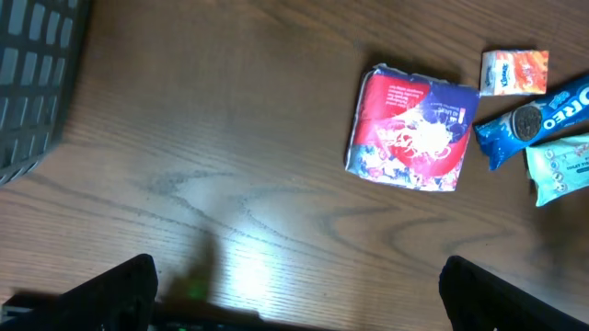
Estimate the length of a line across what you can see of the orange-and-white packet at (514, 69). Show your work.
Real size ≈ 5.1 cm
Edge pixels: (514, 51), (514, 94)
Apparent size = 94 - 51 = 43 px
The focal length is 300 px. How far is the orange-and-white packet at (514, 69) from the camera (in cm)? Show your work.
Distance = focal length * real size / apparent size = 300 * 5.1 / 43 = 35.6 cm
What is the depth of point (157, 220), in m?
0.368
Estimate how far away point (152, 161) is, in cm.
35.2
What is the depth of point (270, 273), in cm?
40.2
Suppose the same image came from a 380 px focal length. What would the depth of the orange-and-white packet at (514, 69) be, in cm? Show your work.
Distance = focal length * real size / apparent size = 380 * 5.1 / 43 = 45.1 cm
